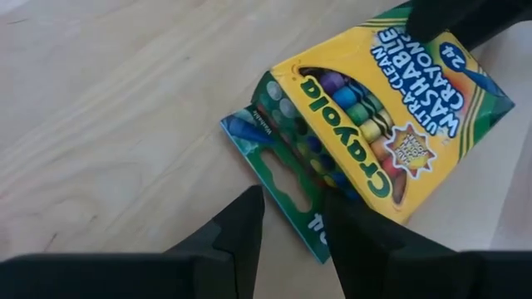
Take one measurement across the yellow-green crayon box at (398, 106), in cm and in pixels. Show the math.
Actual size ≈ 7.3 cm
Edges: (338, 36), (452, 168)
Size in pixels = √((452 - 338)² + (168 - 36)²) = 174 px
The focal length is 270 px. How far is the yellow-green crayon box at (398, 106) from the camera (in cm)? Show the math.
Depth = focal length × actual size / size in pixels = 270 × 7.3 / 174 = 11.3 cm
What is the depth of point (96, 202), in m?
0.097
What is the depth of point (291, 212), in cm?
11.1
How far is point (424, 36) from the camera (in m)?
0.119
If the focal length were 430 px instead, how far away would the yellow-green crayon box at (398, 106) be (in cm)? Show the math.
Depth = focal length × actual size / size in pixels = 430 × 7.3 / 174 = 18.0 cm
